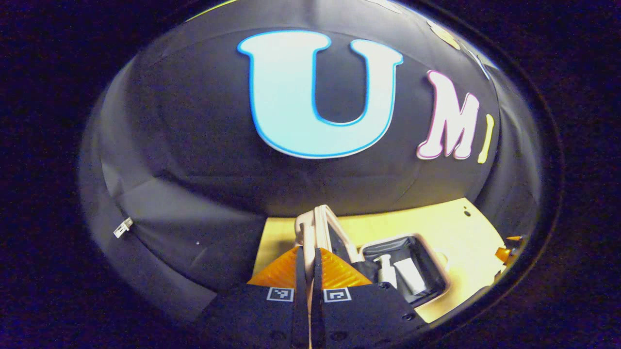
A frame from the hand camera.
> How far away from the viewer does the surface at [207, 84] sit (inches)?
7.7 inches
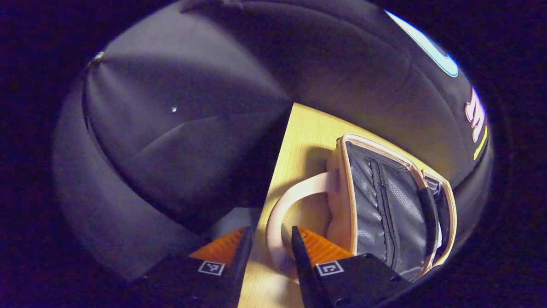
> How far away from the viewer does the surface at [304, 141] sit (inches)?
11.4 inches
